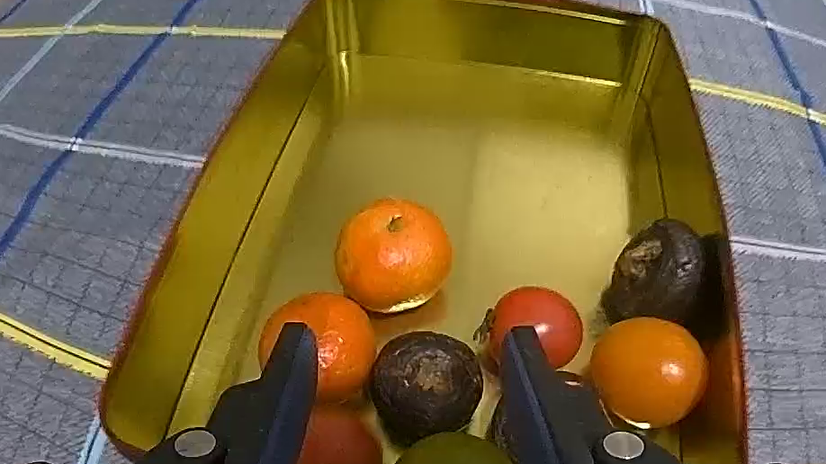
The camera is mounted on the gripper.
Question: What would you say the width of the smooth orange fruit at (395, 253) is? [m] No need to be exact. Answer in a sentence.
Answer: To grasp the smooth orange fruit at (395, 253), the gripper must open about 0.04 m.

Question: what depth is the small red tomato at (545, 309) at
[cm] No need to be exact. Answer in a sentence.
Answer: The estimated depth of the small red tomato at (545, 309) from the camera is 17 cm.

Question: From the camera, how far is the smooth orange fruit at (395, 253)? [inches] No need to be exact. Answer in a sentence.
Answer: The distance between the lens and the smooth orange fruit at (395, 253) is 7 in.

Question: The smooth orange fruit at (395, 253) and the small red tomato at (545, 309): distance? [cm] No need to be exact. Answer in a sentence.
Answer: The segment joining the smooth orange fruit at (395, 253) and the small red tomato at (545, 309) has a length of 5 cm.

